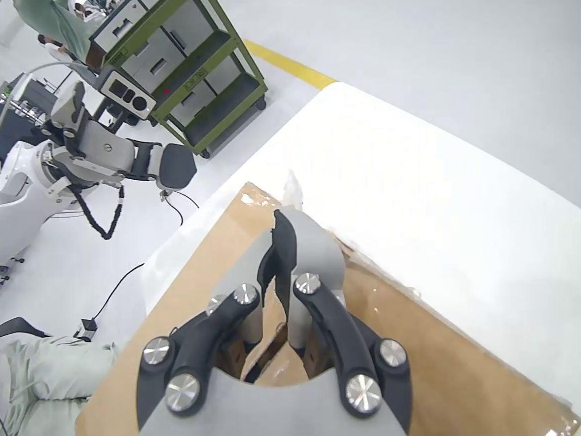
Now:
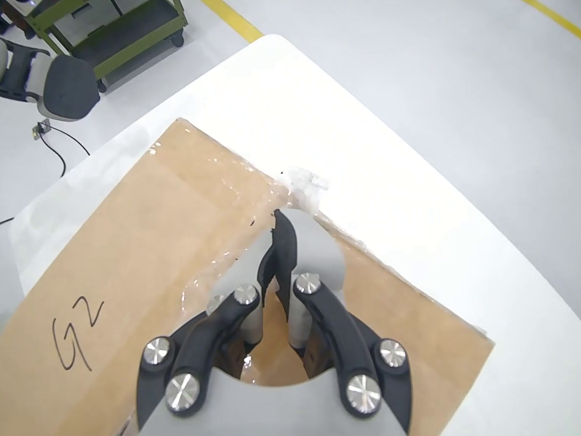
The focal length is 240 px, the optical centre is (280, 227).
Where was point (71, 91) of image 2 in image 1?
[178, 167]
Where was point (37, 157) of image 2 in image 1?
[162, 214]
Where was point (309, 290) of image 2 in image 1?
moved
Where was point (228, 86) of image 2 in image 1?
[298, 137]
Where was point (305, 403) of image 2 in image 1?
on the gripper
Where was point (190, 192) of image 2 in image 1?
[257, 236]
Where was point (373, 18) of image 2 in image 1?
[442, 33]
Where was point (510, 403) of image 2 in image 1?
out of view
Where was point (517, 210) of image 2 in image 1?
out of view
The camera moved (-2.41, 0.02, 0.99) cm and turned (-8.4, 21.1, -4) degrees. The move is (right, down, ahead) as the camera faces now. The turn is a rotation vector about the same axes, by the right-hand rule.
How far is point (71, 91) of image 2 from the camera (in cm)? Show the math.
Match in image 1: (178, 167)
Lens distortion: too large to triangulate
Depth ≈ 20.4 cm
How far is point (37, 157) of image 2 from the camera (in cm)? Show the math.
Match in image 1: (162, 214)
Lens distortion: too large to triangulate
Depth ≈ 120.9 cm
